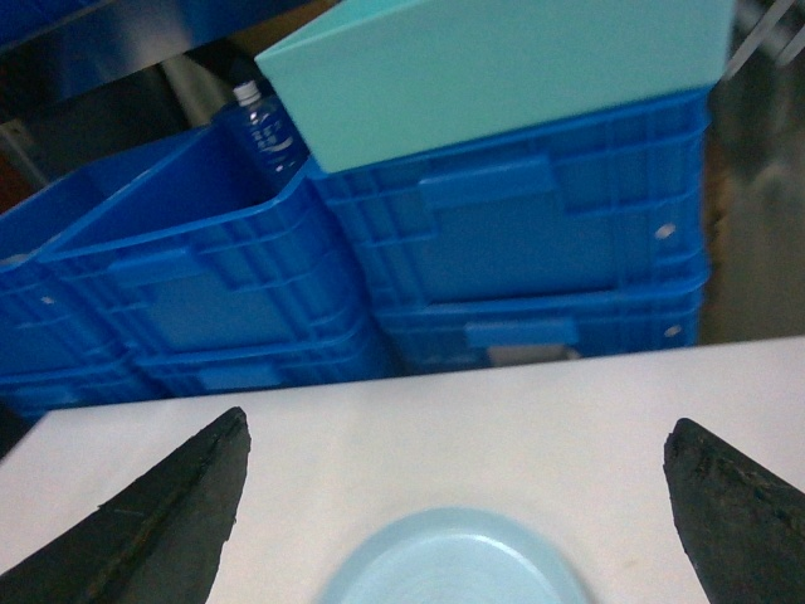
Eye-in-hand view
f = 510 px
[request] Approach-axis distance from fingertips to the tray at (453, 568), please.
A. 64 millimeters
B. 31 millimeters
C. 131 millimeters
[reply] C. 131 millimeters
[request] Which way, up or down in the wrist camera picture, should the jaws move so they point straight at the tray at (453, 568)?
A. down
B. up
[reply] A. down
